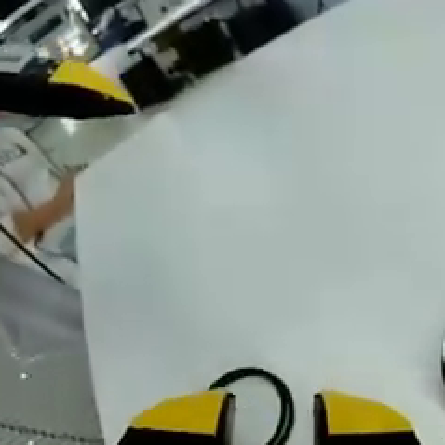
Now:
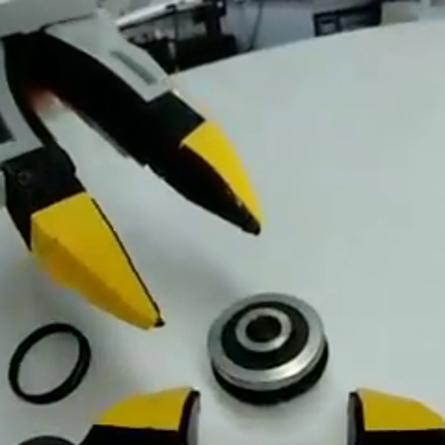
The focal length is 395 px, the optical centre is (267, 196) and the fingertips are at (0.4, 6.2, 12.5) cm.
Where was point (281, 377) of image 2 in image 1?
out of view
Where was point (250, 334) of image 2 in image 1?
out of view
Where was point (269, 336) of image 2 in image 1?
out of view
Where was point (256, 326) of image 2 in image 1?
out of view
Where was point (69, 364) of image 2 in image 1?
[274, 412]
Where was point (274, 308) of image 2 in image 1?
out of view
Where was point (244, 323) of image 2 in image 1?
out of view
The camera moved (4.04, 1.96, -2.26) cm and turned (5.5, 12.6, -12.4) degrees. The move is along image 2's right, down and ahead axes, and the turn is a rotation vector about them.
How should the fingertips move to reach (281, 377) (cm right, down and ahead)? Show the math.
In image 1: out of view, so can't triangulate
Depth ≈ 11.8 cm
Right of the camera ≈ 0.4 cm
Down from the camera ≈ 5.8 cm
Offset = (right, down, depth) - fingertips = (0.4, 5.8, 11.8) - (0.4, 6.2, 12.5) = (0.0, -0.4, -0.7) cm
Between the fingers? yes
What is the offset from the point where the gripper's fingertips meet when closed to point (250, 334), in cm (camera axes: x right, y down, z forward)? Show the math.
In image 1: out of view, so can't triangulate
Depth ≈ 13.3 cm
Right of the camera ≈ -0.6 cm
Down from the camera ≈ 4.8 cm
Offset = (right, down, depth) - fingertips = (-0.6, 4.8, 13.3) - (0.4, 6.2, 12.5) = (-1.0, -1.4, 0.8) cm
Between the fingers? maybe
